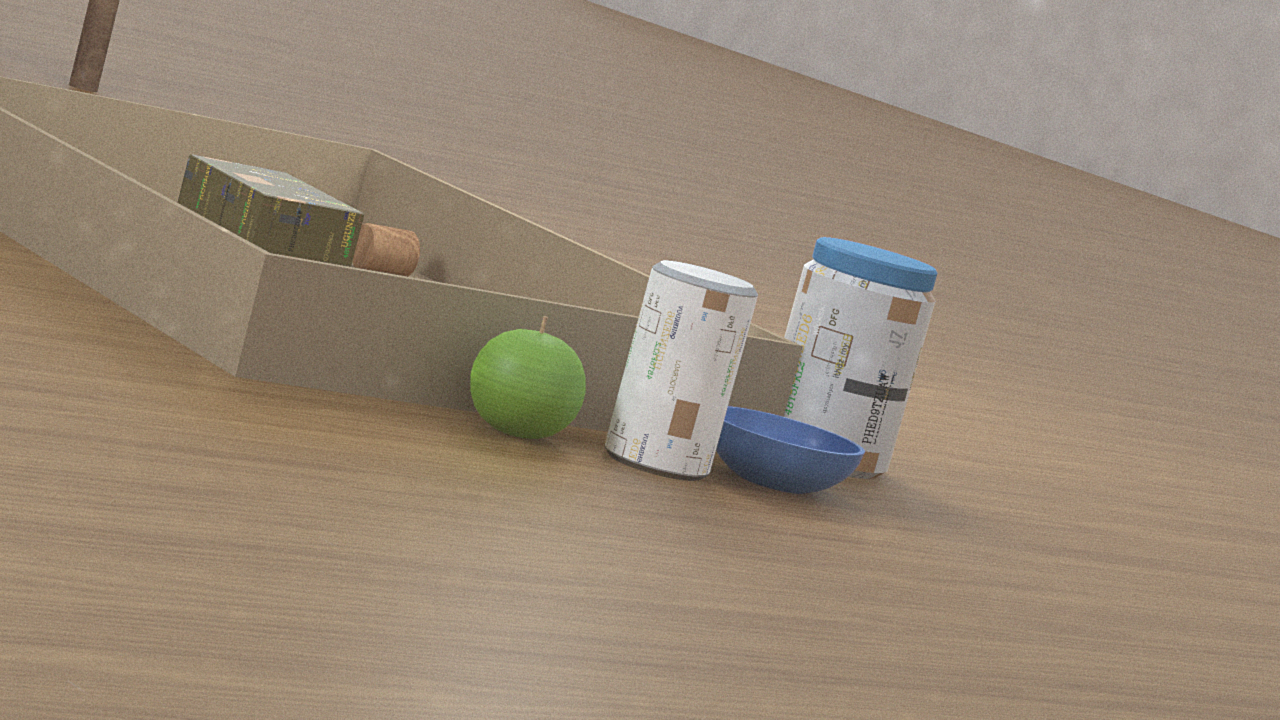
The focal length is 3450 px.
The can at (680, 371) is how far from the camera in meters?
Answer: 2.1 meters
Identify the one closer to the camera: the bowl at (785, 452) or the surface at (340, 189).
Answer: the bowl at (785, 452)
In this picture, how far from the camera is the jar at (858, 344) in meters?
Answer: 2.2 meters
Which sits further from the lens, the cylinder at (387, 250) or the surface at (829, 469)?
Answer: the cylinder at (387, 250)
Nearer to camera: the surface at (1249, 388), or the surface at (213, 328)?
Answer: the surface at (213, 328)
For my depth test, please say which of the surface at (392, 183) and the surface at (766, 135) is the farther object.
Answer: the surface at (766, 135)
What's the range from the camera to the surface at (264, 275) in meters?
Answer: 2.0 meters
